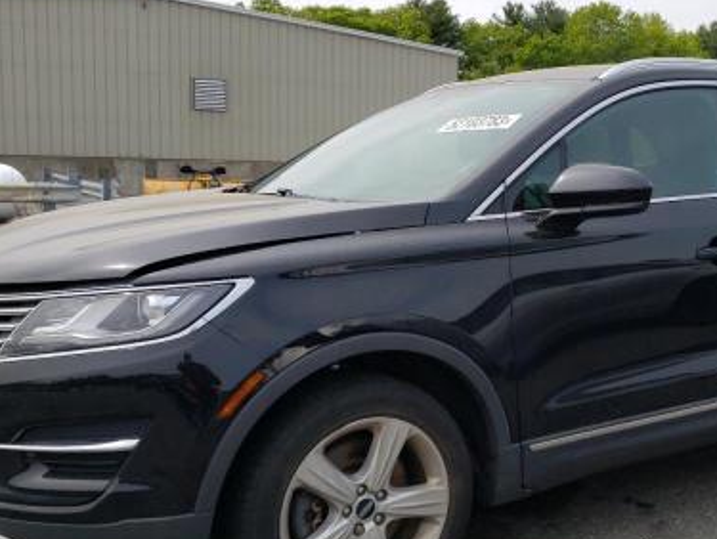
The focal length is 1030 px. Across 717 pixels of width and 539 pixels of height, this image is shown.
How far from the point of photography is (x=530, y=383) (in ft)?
10.7

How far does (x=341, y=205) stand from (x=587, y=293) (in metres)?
0.86

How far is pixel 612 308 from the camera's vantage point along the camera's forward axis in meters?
3.42

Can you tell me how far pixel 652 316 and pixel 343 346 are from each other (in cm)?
123

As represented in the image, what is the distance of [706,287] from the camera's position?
3651mm

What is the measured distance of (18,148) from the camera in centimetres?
2562

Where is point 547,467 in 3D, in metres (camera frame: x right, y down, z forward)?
(0.62, 0.65, 3.35)

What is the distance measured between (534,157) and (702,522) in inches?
64.6

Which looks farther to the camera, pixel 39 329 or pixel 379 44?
pixel 379 44

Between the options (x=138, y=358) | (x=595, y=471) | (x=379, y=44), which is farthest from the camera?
(x=379, y=44)

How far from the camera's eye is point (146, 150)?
86.8ft

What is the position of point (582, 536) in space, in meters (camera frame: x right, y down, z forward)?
(0.84, 1.00, 3.78)

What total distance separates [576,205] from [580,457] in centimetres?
85

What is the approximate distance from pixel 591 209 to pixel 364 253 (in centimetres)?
84

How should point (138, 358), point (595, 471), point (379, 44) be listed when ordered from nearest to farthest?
1. point (138, 358)
2. point (595, 471)
3. point (379, 44)

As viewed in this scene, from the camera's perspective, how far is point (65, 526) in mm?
2747

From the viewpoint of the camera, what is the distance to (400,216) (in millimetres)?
3154

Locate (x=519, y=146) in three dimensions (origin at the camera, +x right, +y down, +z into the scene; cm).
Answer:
(53, -41, 341)

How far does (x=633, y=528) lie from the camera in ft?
12.7

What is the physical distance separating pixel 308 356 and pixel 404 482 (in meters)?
0.59

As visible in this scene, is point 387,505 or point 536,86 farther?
point 536,86

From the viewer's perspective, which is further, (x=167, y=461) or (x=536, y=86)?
(x=536, y=86)

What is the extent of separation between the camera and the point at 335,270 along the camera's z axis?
116 inches
